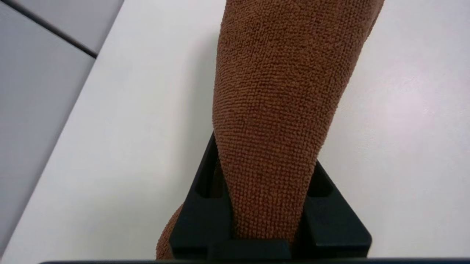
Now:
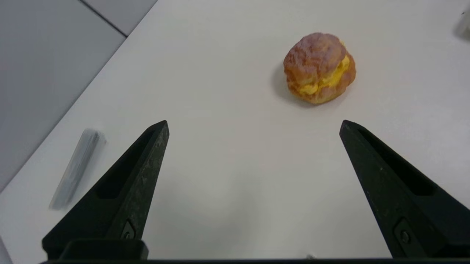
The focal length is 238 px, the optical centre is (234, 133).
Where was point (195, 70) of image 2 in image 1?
hidden
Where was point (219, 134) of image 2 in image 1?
[431, 223]
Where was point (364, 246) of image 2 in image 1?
out of view
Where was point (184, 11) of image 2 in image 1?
out of view
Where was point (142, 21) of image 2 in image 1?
[124, 24]
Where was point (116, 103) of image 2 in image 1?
[132, 218]
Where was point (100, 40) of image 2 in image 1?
[41, 87]
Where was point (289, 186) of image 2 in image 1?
out of view
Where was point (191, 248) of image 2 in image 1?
out of view
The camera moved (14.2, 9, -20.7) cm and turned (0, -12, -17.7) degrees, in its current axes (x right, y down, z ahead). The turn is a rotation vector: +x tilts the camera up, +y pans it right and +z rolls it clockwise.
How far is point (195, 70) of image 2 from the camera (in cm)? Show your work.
In image 1: hidden, so can't triangulate
Estimated depth ≈ 35.3 cm
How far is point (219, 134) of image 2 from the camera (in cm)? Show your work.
In image 1: (431, 223)
Lens distortion: small
With the camera's turn undone = (431, 223) rotated by (0, 12, 17.7) degrees = (484, 319)
Disparity in x = 484 − 219 = 265 px
Pixels from centre = 484 − 234 = 250 px
Depth = (focal length × move right − pixels from centre × move ahead) / disparity = (238 × 14.2 − 250 × (-20.7)) / 265 = (3379.6 − (-5175)) / 265 = 8554.6 / 265 = 32.3 cm
